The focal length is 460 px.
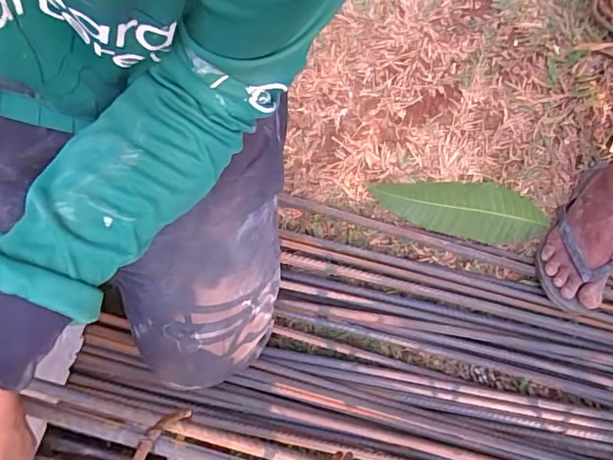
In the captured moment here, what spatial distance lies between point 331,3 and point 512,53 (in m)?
0.61

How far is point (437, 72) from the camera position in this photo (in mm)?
756

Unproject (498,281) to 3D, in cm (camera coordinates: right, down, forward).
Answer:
(30.4, 8.1, 68.8)

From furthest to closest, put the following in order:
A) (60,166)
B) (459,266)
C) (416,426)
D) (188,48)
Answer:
1. (459,266)
2. (416,426)
3. (60,166)
4. (188,48)

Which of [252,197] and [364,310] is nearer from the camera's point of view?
[252,197]

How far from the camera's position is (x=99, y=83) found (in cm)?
36.7

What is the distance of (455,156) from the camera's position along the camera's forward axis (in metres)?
0.73

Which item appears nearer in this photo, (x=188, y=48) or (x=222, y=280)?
(x=188, y=48)

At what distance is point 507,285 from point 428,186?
0.20 metres

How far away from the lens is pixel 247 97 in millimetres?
328

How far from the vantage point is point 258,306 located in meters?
0.59

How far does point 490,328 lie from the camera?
0.68m

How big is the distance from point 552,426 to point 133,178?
63.8 centimetres

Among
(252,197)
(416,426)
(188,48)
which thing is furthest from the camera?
(416,426)

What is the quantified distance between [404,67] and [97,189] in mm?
592

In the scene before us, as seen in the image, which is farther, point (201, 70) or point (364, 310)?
point (364, 310)

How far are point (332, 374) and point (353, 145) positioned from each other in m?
0.37

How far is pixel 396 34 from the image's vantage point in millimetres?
773

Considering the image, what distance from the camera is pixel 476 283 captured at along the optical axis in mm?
688

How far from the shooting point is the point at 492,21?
757 millimetres

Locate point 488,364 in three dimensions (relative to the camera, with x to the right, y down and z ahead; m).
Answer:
(0.278, 0.205, 0.672)

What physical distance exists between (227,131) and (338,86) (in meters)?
0.48

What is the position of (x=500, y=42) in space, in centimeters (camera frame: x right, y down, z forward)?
(33.8, -32.7, 75.3)
